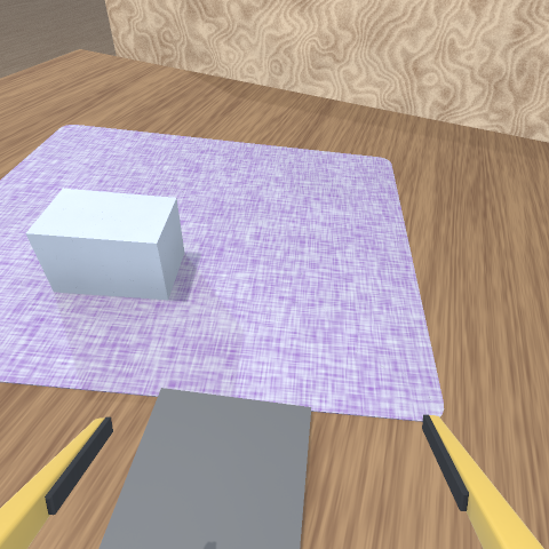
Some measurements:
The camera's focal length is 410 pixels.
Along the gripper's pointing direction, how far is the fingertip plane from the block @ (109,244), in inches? 5.5
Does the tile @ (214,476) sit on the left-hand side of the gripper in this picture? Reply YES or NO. YES
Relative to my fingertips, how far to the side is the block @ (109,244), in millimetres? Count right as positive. -107
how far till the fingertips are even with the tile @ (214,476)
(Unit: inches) 2.4
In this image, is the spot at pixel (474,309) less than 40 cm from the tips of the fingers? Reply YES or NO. YES
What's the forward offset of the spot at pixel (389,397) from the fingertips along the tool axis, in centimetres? 11.0
